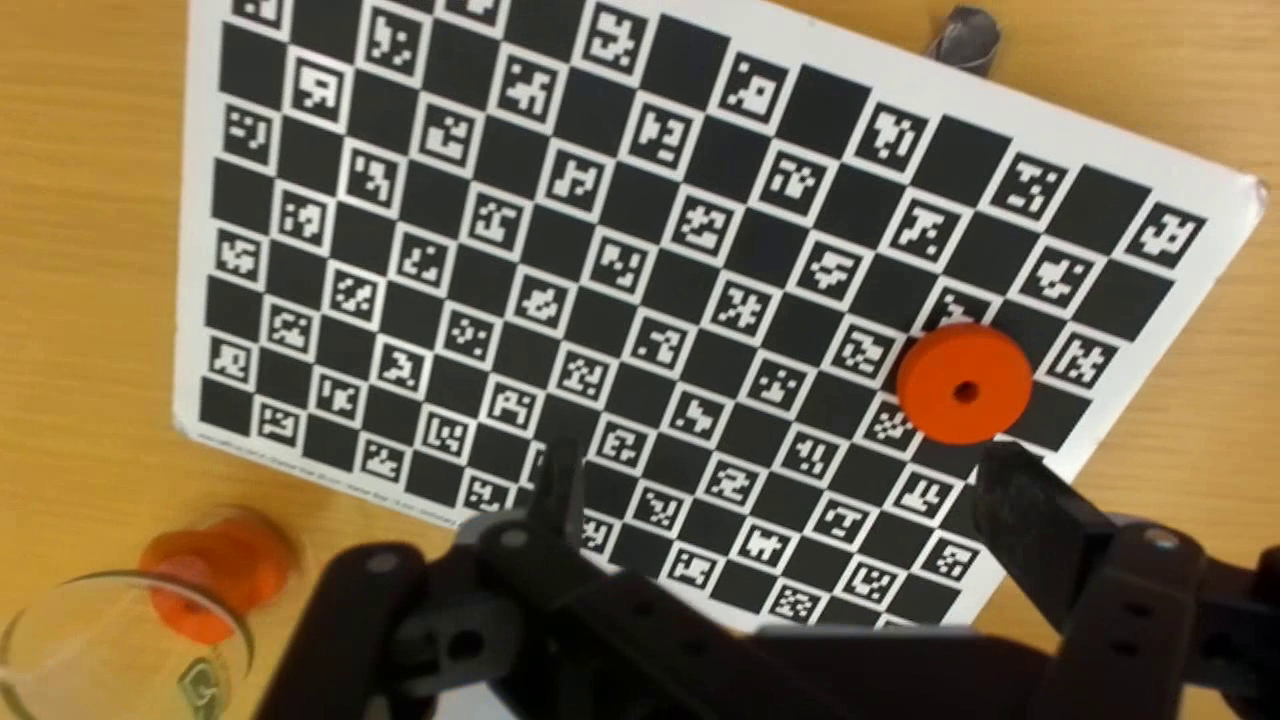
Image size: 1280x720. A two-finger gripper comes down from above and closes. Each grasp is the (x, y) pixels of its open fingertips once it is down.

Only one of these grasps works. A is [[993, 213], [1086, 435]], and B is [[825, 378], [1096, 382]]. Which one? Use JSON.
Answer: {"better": "B", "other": "slips"}

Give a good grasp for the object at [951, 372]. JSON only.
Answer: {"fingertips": [[867, 419], [1054, 327]]}

